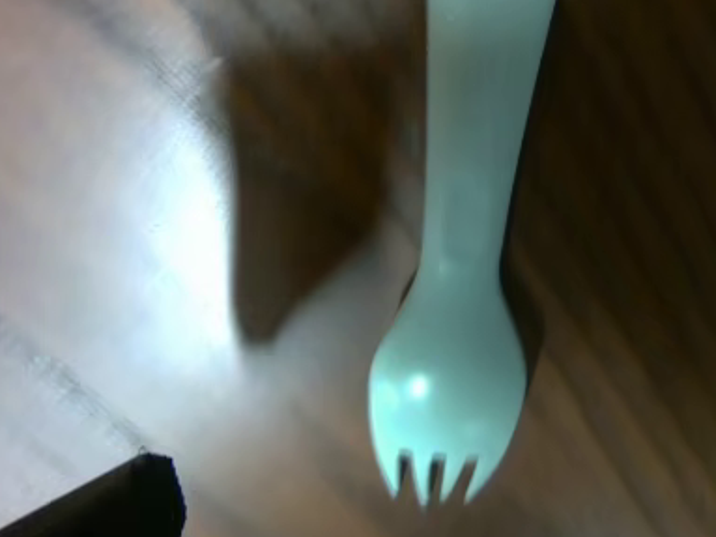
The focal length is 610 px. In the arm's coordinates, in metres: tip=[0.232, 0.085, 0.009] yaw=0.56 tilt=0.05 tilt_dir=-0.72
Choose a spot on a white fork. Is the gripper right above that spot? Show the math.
White fork: at (449, 367)
Spot straight below the gripper: (438, 428)
Gap right in the image ≈ 0.002 m
Gap up in the image ≈ 0.012 m
Image right, in the arm's axes = (cos(yaw), sin(yaw)) = (cos(0.56), sin(0.56)) = (0.847, 0.531)
Image up, in the arm's axes = (-sin(yaw), cos(yaw)) = (-0.531, 0.847)
Move = gap right × image right + gap up × image up = 0.002 × (0.847, 0.531) + 0.012 × (-0.531, 0.847) = (-0.005, 0.011) m
Target = tip + move = (0.232, 0.085) + (-0.005, 0.011) = (0.227, 0.096) m
Distance to move = √((-0.005)² + 0.011²) = 0.012 m
Lined up (within 0.02 m)? 0.012 < 0.02, so yes
